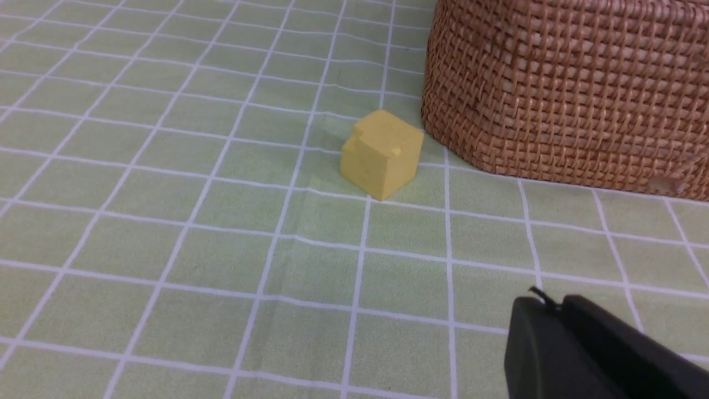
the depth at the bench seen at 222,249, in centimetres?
approx. 27 cm

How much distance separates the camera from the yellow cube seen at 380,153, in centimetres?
approx. 28 cm

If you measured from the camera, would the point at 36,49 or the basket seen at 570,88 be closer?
the basket seen at 570,88

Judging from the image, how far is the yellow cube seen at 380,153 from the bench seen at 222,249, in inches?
approx. 4 in

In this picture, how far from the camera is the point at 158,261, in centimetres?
approx. 26 cm

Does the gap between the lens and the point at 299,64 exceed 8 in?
yes

